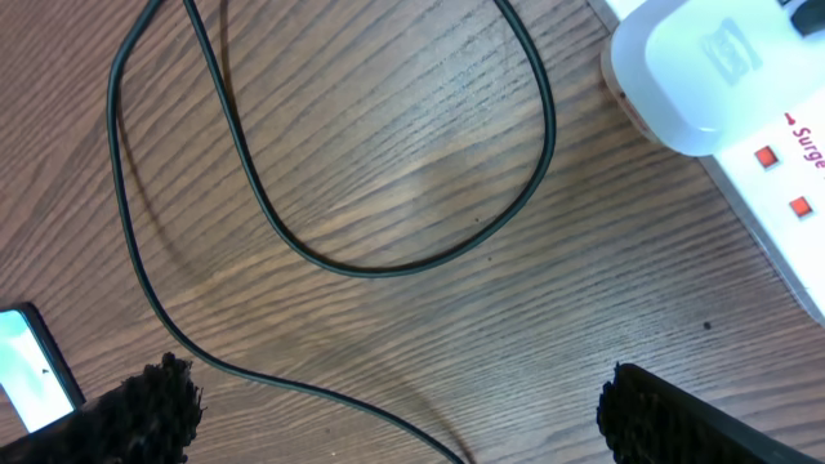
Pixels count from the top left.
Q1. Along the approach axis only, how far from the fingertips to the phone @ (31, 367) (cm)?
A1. ~18 cm

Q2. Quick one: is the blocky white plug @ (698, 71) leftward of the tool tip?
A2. No

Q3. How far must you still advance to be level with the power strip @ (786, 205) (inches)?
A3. ~3 in

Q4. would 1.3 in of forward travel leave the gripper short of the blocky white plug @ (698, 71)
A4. Yes

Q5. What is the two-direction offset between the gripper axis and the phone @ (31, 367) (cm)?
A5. Left 30 cm; down 16 cm

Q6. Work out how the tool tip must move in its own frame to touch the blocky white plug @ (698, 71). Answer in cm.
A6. Right 8 cm; up 6 cm; forward 5 cm

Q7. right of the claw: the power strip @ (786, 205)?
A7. Yes

